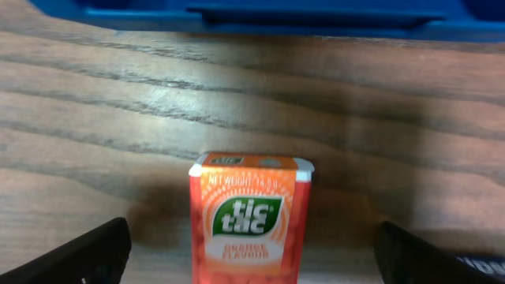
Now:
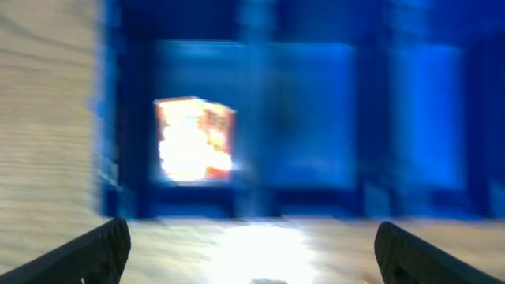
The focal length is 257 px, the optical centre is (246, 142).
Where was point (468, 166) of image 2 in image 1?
out of view
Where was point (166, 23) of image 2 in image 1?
out of view
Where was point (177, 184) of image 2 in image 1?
out of view
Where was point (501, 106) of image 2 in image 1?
out of view
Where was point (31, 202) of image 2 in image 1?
out of view
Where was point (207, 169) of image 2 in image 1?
out of view
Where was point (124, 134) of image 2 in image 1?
out of view
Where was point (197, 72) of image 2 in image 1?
out of view
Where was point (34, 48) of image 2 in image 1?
out of view
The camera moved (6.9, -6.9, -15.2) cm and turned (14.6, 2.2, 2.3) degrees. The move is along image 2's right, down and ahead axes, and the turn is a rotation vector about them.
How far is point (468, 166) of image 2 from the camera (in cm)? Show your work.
In image 1: out of view, so can't triangulate
Depth: about 20.9 cm
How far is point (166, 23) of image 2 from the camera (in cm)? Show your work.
In image 1: out of view, so can't triangulate
Depth: about 20.9 cm
